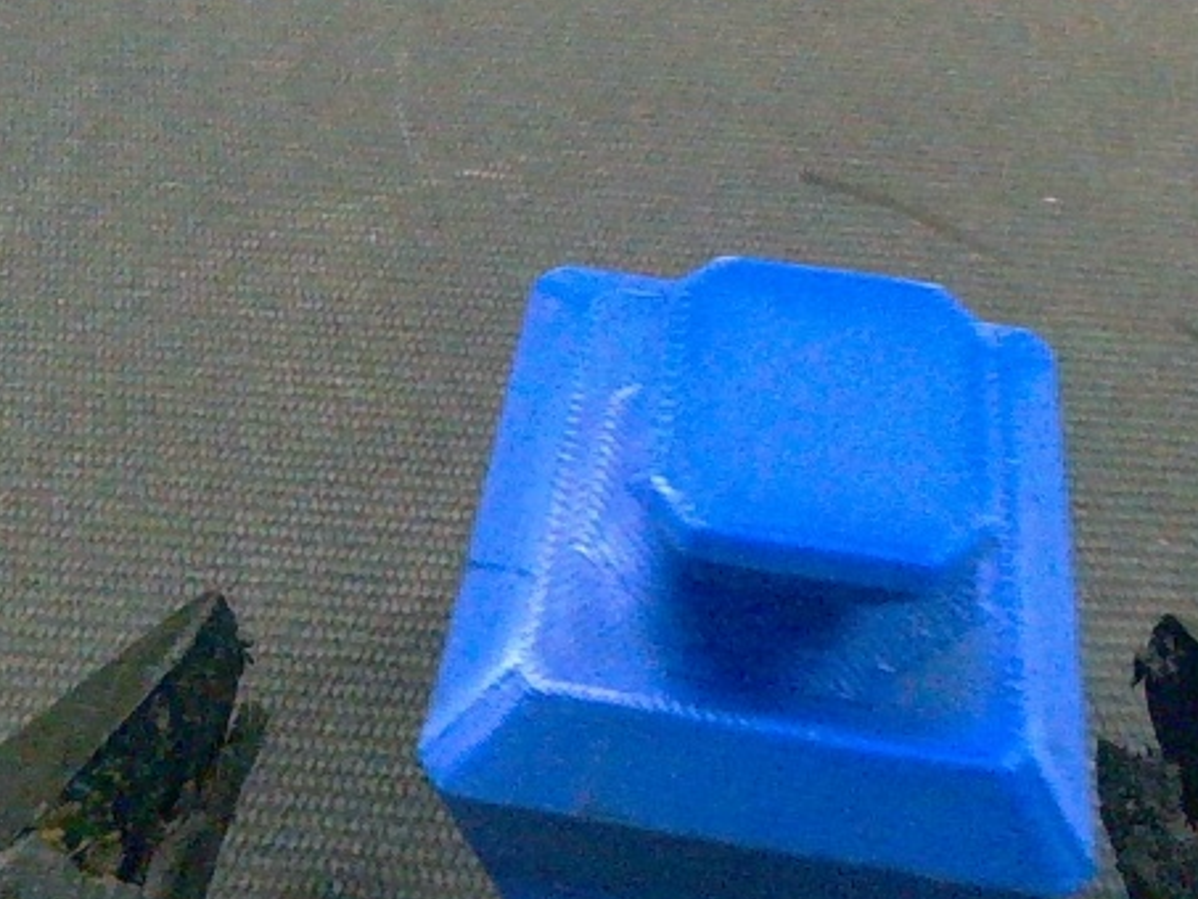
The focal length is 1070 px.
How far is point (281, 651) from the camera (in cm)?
14.2
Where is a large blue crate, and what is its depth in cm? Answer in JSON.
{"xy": [760, 686], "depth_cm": 6.5}
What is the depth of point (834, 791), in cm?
6.6
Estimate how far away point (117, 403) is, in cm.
16.3
